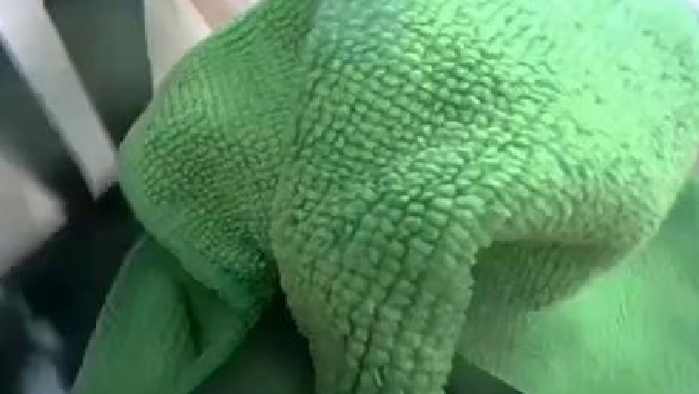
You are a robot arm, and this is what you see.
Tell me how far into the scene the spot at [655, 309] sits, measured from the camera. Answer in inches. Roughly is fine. About 5 in from the camera.
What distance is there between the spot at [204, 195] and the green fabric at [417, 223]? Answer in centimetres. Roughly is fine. Roughly 4 cm.
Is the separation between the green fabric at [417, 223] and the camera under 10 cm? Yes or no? yes
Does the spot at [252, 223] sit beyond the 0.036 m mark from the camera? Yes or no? yes
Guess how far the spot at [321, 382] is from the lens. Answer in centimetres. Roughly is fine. Somewhere near 7 cm.
